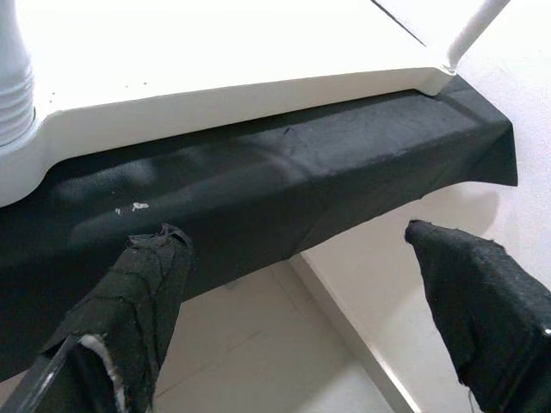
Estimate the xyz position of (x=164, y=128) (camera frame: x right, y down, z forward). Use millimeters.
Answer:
(-74, -51, 221)

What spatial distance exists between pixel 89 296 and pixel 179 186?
0.15 meters

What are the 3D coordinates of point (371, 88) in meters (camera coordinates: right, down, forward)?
(0.106, -0.138, 0.397)

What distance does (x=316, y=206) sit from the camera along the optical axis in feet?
1.01

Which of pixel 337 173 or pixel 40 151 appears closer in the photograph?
pixel 40 151

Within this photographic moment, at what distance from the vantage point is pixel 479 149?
54.8cm

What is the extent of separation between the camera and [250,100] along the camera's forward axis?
258 millimetres

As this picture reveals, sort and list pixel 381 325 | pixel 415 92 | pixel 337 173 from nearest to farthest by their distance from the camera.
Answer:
1. pixel 337 173
2. pixel 415 92
3. pixel 381 325

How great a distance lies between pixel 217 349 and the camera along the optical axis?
33.35 inches

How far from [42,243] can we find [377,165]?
0.28m

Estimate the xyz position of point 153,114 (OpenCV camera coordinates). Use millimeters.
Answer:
(-74, -56, 204)

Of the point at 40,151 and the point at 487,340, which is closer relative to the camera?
the point at 487,340

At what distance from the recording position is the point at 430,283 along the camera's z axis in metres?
0.09

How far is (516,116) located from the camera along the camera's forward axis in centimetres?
56.8

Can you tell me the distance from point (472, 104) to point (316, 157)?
395mm

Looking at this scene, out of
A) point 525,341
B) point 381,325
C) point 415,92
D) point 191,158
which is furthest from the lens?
point 381,325

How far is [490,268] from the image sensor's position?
2.84 inches

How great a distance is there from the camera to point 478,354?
0.235ft

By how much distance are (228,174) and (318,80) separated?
5.33 inches

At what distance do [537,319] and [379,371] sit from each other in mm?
974

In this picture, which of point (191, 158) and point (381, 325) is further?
point (381, 325)

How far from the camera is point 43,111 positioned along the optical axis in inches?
6.21

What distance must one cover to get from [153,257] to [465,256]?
2.81 inches
